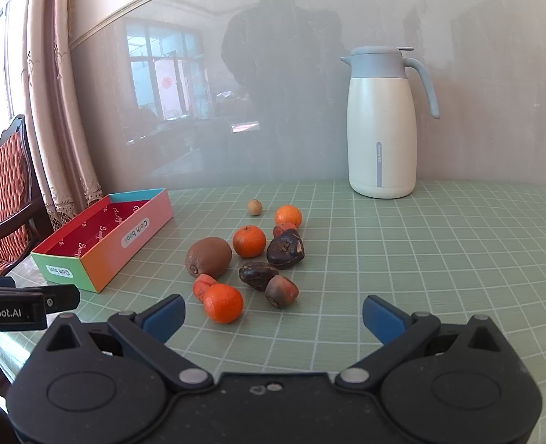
**Question:** Do you think the point at (x=313, y=261) or the point at (x=498, y=198) is closer to the camera?
**Answer:** The point at (x=313, y=261).

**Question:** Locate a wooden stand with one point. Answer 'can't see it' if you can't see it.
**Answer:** can't see it

**Question:** Report the depth value at the point at (x=391, y=44). A rough figure will do.
**Answer:** 42 centimetres.

**Question:** Give a pixel on the small tan nut, and its distance along the optical axis in cm. Answer 'can't see it' if you can't see it.
**Answer:** (x=255, y=207), 45 centimetres

**Question:** depth of the brown kiwi near (x=209, y=257)
A rough figure will do. Answer 'can't see it' if you can't see it.
**Answer:** 30 centimetres.

